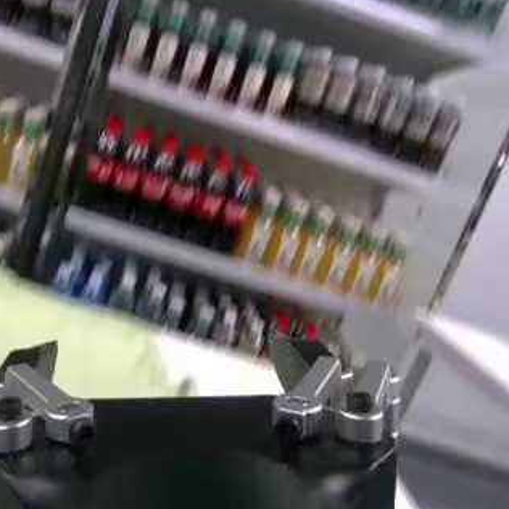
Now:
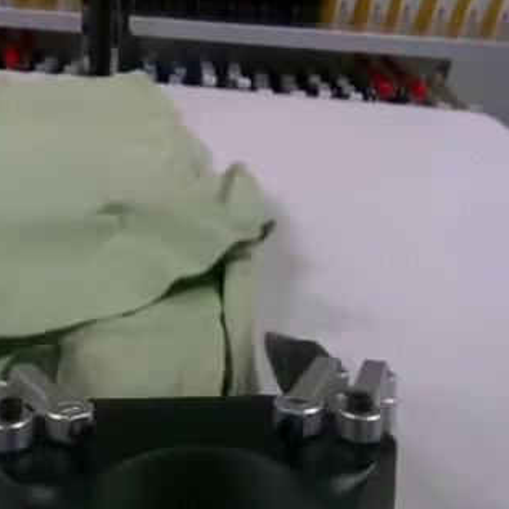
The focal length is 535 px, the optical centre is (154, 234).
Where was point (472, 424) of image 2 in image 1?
out of view
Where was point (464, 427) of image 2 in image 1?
out of view
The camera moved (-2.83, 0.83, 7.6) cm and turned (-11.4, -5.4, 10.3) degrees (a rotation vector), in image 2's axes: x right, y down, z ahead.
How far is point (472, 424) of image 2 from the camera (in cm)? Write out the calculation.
Match in image 1: out of view, so can't triangulate
Depth by eye ≈ 22.4 cm
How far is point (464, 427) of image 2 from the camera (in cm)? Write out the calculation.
Match in image 1: out of view, so can't triangulate
Depth by eye ≈ 22.3 cm
